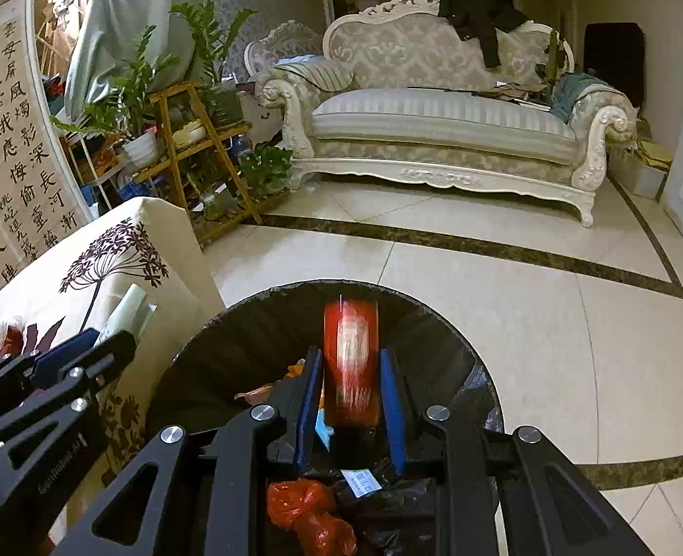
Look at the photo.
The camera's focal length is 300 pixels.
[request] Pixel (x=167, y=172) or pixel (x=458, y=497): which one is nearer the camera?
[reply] Of pixel (x=167, y=172) and pixel (x=458, y=497), the lower depth value goes to pixel (x=458, y=497).
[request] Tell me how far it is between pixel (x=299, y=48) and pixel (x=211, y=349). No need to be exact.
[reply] distance from pixel (x=299, y=48) to pixel (x=211, y=349) is roughly 366 centimetres
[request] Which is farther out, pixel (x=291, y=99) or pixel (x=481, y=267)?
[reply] Between pixel (x=291, y=99) and pixel (x=481, y=267), the more distant from the lens is pixel (x=291, y=99).
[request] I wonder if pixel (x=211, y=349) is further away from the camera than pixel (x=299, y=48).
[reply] no
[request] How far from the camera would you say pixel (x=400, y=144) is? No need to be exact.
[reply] The camera is separated from pixel (x=400, y=144) by 129 centimetres.
